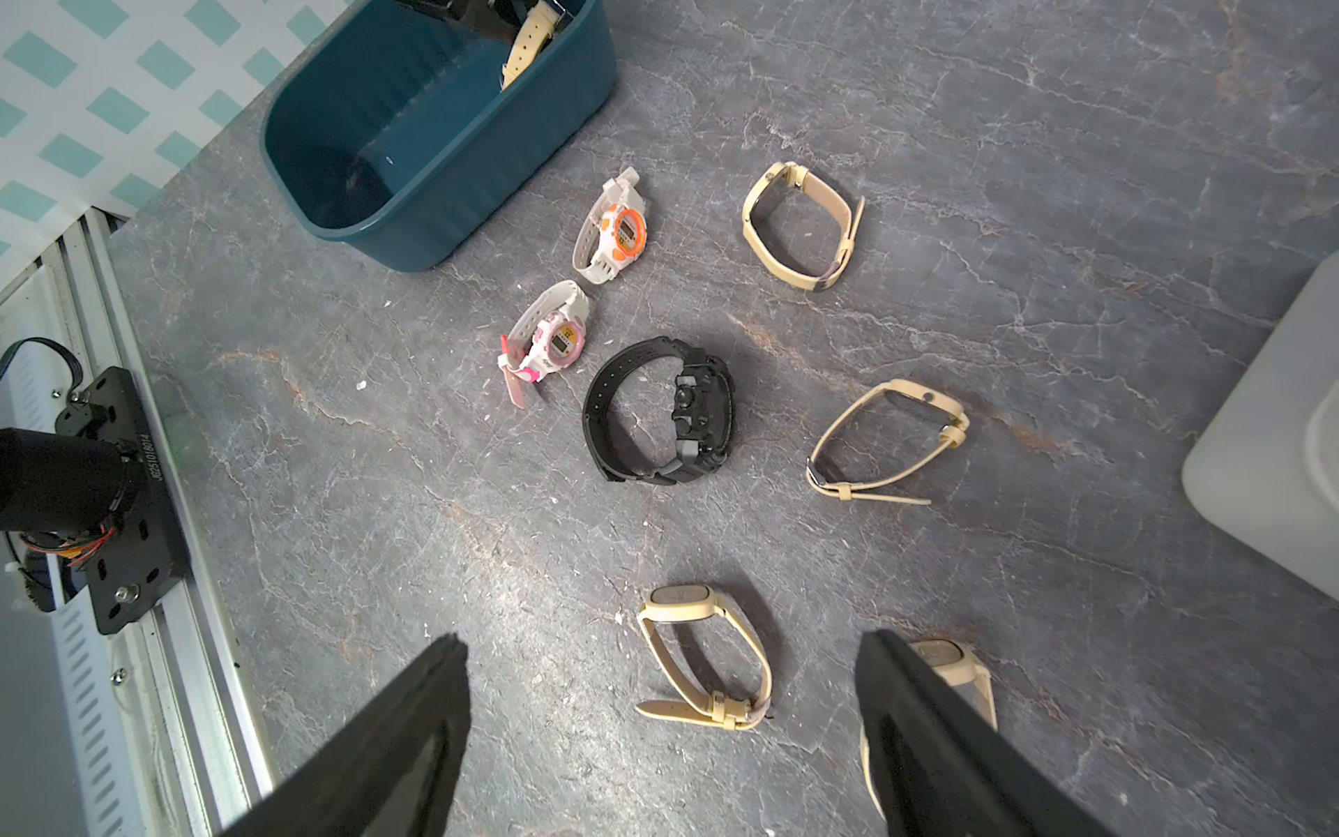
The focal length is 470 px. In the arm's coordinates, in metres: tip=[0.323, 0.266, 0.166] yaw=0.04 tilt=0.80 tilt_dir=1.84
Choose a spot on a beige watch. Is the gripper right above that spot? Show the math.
Beige watch: pixel (706, 667)
Where the gripper would land: (723, 613)
Gap right in the image: about -0.012 m
Gap up in the image: about -0.027 m
Image right, in the arm's axes = (cos(yaw), sin(yaw)) = (cos(0.04), sin(0.04)) = (0.999, 0.040)
Image up, in the arm's axes = (-sin(yaw), cos(yaw)) = (-0.040, 0.999)
Move = gap right * image right + gap up * image up = -0.012 * (0.999, 0.040) + (-0.027) * (-0.040, 0.999) = (-0.011, -0.027) m
New position = tip + move = (0.323, 0.266) + (-0.011, -0.027) = (0.312, 0.239) m
Distance to move = sqrt((-0.011)^2 + (-0.027)^2) = 0.029 m
Lined up (within 0.02 m)? 0.029 >= 0.02, so no
